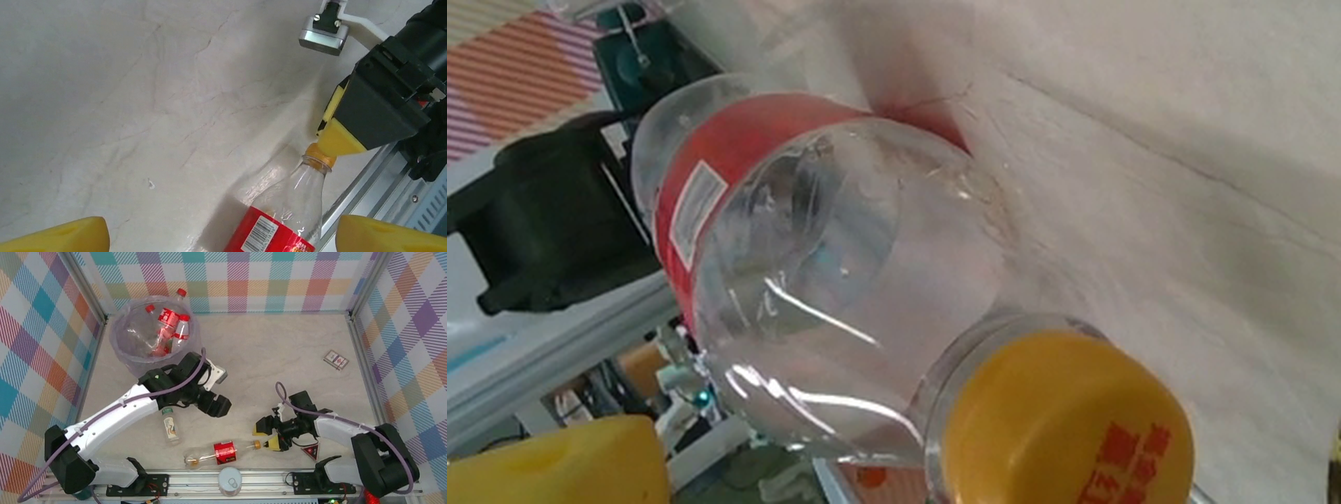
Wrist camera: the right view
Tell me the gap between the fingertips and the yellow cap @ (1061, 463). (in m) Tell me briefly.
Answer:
From the end effector fingertips to the yellow cap @ (1061, 463) it is 0.008 m.
